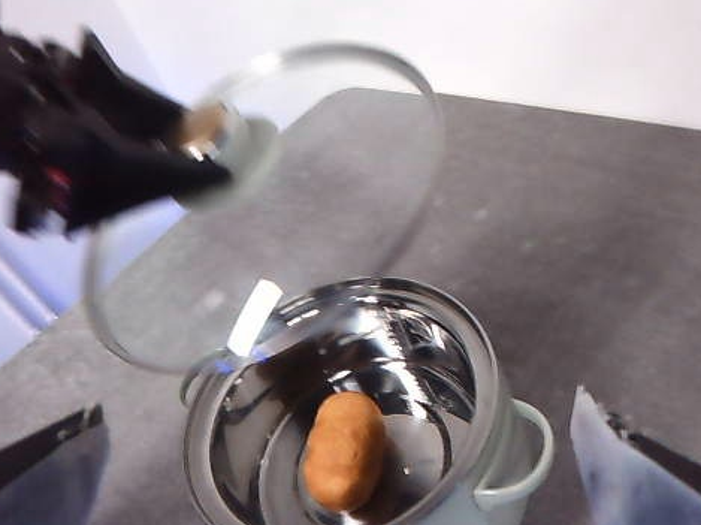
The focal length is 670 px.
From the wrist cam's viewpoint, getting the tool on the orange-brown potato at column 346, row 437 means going down.
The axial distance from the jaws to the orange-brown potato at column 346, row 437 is 0.307 m.
